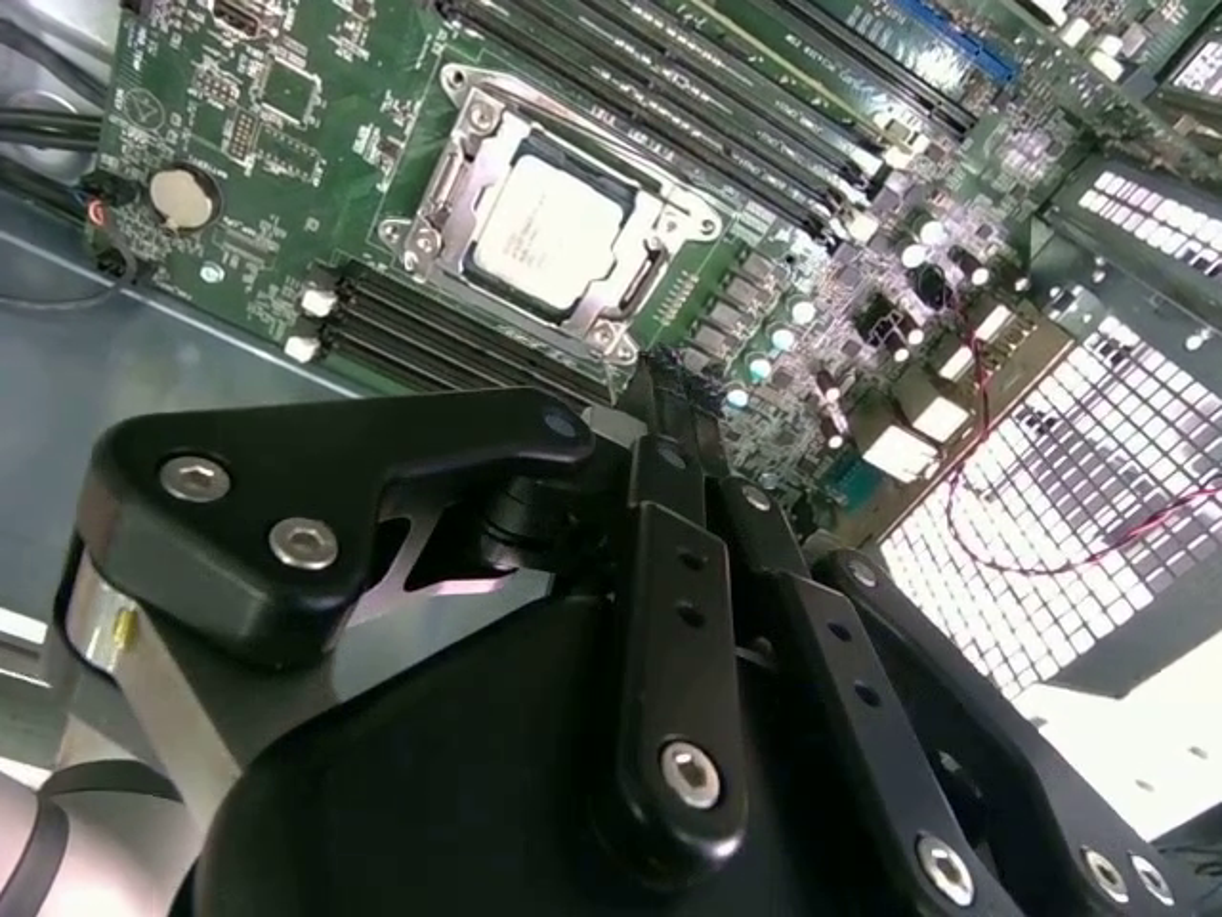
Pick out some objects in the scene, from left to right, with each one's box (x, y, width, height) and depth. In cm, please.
green motherboard: [99, 0, 1119, 502], 25.4 cm
silver computer processor: [380, 65, 344, 300], 25.0 cm
red wire: [945, 334, 277, 243], 19.3 cm

